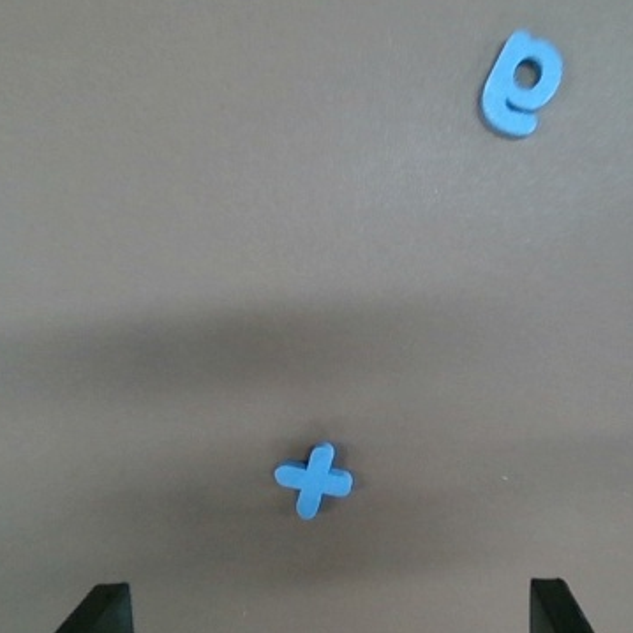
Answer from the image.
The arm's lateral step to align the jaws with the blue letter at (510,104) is 6 centimetres to the right.
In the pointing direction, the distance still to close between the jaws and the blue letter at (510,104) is 10 centimetres.
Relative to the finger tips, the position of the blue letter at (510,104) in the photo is higher.
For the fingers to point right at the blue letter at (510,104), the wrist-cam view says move up.
